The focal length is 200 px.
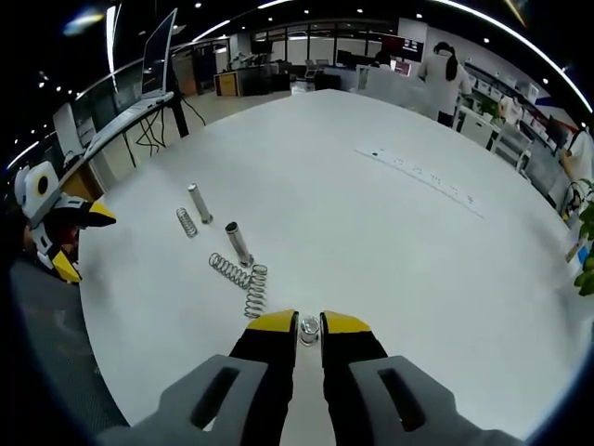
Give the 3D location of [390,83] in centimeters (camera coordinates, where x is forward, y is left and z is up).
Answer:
(80.2, -47.8, 80.4)

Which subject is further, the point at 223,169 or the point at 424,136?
the point at 424,136

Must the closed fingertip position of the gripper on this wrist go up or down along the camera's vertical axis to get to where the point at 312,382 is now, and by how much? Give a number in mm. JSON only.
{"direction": "down", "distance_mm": 66}

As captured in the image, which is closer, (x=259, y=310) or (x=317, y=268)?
(x=259, y=310)

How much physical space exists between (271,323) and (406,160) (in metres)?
0.395

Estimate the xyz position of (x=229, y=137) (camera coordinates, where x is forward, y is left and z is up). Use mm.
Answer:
(418, 182, 219)

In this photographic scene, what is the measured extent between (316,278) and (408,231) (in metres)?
0.136

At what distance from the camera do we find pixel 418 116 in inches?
24.95

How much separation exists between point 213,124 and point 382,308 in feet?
2.044

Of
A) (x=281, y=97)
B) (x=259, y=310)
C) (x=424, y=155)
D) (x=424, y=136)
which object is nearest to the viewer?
(x=259, y=310)

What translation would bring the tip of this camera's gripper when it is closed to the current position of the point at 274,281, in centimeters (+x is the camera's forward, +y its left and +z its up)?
(6.3, 3.4, 0.9)

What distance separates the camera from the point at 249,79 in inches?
145.29

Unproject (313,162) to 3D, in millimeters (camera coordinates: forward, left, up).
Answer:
(329, -15, 113)

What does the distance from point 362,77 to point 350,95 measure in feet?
0.843

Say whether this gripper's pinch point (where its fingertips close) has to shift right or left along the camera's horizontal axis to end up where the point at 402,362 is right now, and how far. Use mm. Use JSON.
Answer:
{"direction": "right", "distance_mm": 31}

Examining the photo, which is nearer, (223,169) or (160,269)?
(160,269)

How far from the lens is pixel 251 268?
0.644 ft

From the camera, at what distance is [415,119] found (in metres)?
0.592

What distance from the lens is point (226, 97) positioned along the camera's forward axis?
409.9cm

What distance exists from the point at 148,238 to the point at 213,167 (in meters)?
0.175

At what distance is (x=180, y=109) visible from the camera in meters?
0.478

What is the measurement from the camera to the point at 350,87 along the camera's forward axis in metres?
3.424

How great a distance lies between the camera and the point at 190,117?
308.8 cm

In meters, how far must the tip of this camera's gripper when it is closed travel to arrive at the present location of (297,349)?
0.048

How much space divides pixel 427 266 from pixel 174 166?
480 millimetres

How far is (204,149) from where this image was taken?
0.383 m

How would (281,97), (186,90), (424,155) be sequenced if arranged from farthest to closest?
1. (186,90)
2. (281,97)
3. (424,155)
